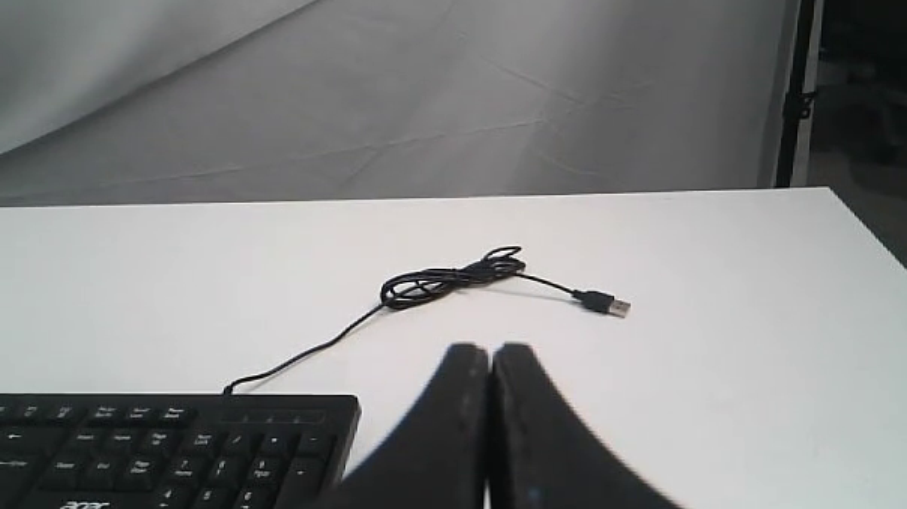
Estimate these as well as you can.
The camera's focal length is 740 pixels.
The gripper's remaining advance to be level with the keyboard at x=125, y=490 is 19 centimetres.
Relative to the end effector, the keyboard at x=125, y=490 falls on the left.
